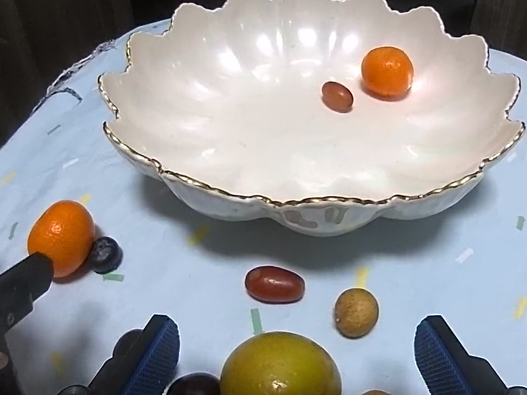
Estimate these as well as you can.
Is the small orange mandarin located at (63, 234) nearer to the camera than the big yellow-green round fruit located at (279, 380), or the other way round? big yellow-green round fruit
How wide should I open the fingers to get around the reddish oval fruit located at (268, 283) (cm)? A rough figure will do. 2
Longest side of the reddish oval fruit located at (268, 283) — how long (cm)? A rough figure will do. 3
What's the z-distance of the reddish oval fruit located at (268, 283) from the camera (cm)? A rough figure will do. 18
